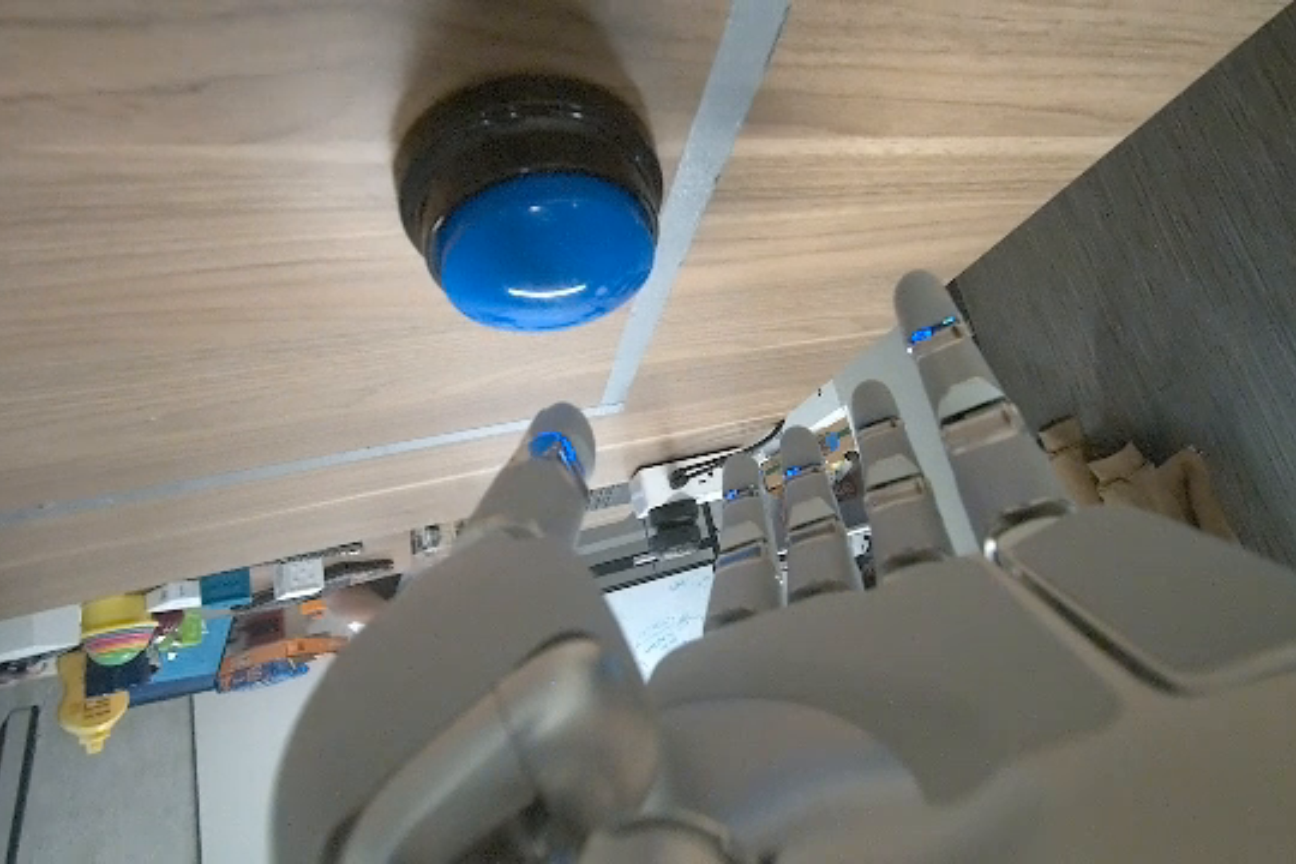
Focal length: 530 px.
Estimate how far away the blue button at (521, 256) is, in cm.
16.4
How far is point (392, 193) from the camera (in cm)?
17.3
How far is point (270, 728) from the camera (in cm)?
196.2
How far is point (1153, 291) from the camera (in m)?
1.24
